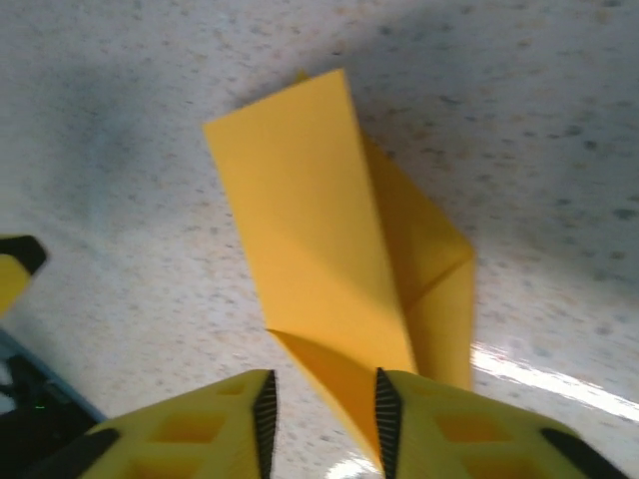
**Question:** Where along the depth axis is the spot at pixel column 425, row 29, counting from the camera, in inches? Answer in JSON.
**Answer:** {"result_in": 5.0}

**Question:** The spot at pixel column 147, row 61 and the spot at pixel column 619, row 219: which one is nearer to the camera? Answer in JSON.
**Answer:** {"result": "spot at pixel column 619, row 219"}

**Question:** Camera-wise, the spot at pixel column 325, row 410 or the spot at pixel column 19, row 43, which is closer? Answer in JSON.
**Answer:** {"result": "spot at pixel column 325, row 410"}

